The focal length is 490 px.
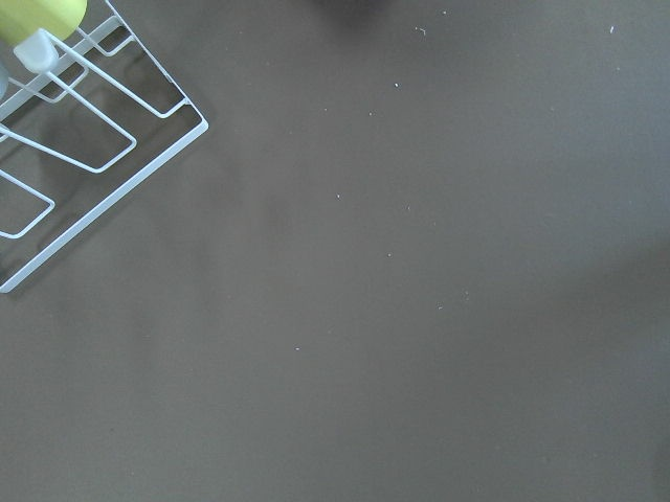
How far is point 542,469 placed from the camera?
15.19 inches

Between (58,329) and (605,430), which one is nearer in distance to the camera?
(605,430)

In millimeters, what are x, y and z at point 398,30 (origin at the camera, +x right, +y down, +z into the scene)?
(56, -199, 433)

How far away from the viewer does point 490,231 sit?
40.9 centimetres

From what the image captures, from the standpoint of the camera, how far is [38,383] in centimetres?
40.8

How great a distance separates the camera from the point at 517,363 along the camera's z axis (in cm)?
39.6

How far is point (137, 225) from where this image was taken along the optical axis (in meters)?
0.421

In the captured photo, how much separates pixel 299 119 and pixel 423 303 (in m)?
0.191

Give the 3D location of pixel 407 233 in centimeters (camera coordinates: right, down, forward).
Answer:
(6.1, -1.7, 41.2)

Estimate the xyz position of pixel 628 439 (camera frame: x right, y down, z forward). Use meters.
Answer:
(0.233, 0.148, 0.386)

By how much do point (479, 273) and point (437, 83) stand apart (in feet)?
0.558

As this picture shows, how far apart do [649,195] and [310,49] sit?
317mm

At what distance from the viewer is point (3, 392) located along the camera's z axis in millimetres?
408

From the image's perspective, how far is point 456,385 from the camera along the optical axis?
39.6 centimetres

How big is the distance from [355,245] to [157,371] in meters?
0.196

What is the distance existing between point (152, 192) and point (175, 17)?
0.538 ft

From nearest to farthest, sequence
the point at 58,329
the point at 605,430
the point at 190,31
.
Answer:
the point at 605,430
the point at 58,329
the point at 190,31

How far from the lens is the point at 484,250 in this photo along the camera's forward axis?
408mm

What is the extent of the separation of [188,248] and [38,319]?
0.142m

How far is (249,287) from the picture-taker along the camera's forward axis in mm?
411

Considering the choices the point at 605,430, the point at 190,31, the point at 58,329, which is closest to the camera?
the point at 605,430

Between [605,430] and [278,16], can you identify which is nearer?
[605,430]
